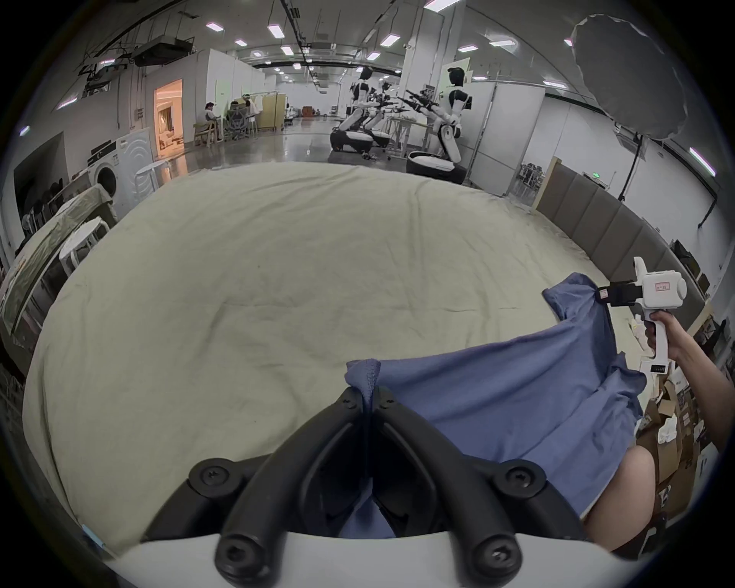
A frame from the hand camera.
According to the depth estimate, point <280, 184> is 0.54 meters from the camera.
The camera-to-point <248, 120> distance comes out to 4.11 meters.
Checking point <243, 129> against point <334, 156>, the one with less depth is point <334, 156>.
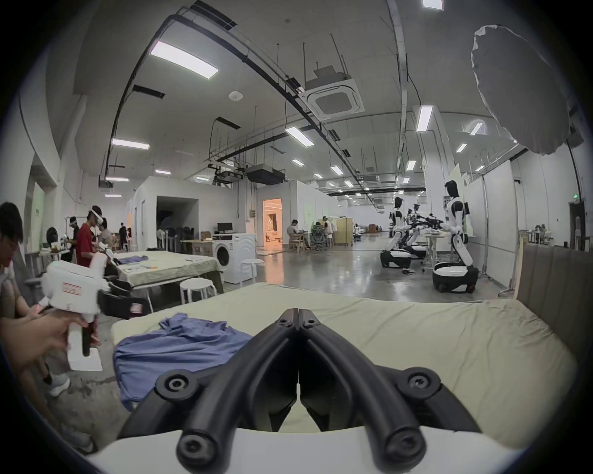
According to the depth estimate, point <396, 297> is 2.02 meters from the camera.
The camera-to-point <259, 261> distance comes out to 2.54 meters.
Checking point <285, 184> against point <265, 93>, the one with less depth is point <265, 93>.
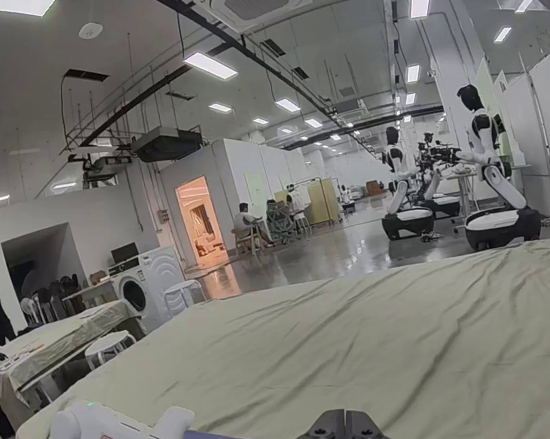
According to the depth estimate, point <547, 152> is 2.38 meters from the camera.
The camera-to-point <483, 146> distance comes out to 2.11 meters.
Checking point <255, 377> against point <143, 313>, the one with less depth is point <255, 377>.
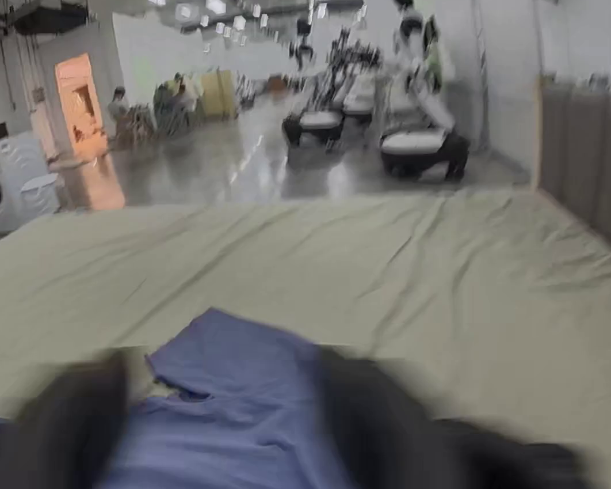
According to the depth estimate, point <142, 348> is 0.46 meters from the camera.
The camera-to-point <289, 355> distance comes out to 0.44 meters.
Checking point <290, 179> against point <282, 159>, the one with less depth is point <290, 179>.
